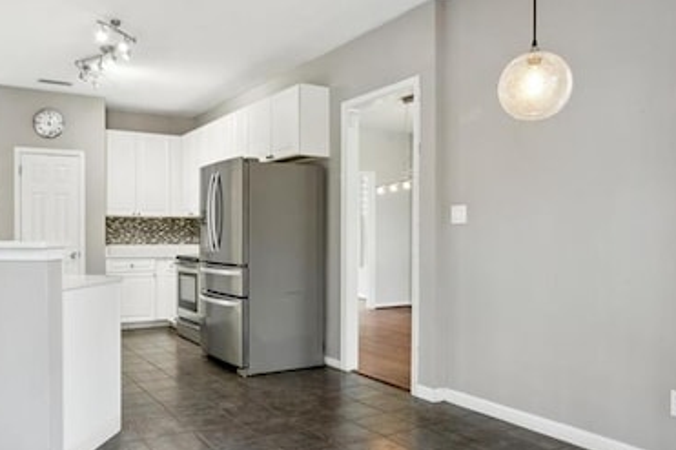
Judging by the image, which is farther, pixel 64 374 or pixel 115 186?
pixel 115 186

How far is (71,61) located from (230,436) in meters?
3.80

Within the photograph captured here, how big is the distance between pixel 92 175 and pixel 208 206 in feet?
7.38

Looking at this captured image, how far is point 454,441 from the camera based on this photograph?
3183 mm

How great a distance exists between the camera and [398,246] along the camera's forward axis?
914cm

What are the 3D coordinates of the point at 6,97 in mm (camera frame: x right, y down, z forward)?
(-3634, -1400, 5835)

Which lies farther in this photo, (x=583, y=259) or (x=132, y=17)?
(x=132, y=17)

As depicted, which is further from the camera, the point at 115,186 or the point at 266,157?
the point at 115,186

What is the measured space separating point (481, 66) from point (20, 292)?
3.00 m

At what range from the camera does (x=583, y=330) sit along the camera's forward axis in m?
3.22

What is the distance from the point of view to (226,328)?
4685mm

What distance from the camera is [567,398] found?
3.28m

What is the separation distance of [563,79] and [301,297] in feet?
9.73

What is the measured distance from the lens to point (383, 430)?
130 inches

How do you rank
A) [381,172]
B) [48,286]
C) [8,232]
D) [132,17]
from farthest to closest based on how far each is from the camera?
[381,172] → [8,232] → [132,17] → [48,286]

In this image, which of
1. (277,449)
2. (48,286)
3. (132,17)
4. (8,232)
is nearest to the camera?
(48,286)

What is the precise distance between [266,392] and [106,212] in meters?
3.62

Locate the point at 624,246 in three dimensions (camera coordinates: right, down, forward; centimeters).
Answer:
(141, 11, 306)

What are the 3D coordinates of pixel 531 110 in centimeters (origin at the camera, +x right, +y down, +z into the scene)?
(78, -47, 247)

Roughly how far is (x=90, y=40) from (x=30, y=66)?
42.6 inches

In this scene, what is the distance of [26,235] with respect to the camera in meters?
5.93

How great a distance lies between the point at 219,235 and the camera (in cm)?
482

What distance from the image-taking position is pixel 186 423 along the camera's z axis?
3301 mm
